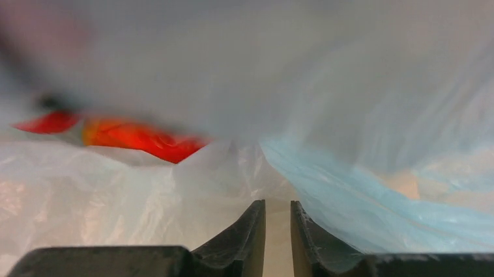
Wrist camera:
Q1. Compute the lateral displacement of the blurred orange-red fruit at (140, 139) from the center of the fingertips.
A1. left: 0.089 meters

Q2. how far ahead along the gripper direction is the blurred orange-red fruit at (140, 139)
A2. 0.051 meters

